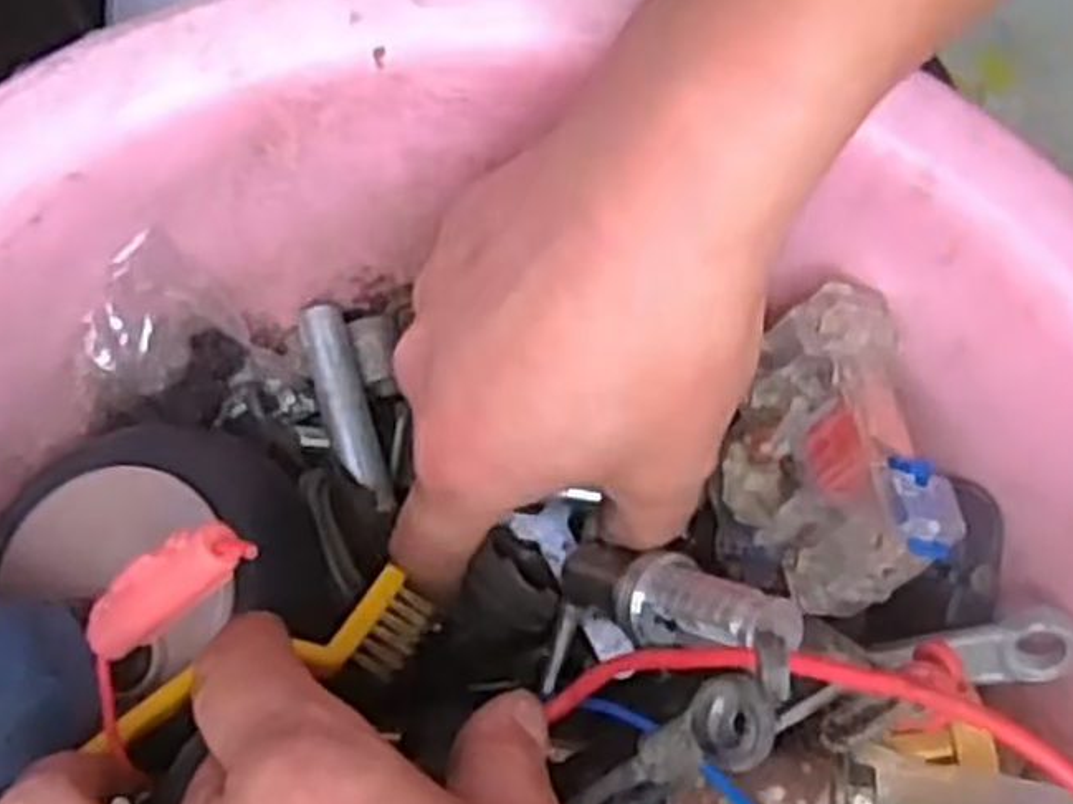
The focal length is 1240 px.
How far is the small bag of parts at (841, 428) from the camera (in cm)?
33.0
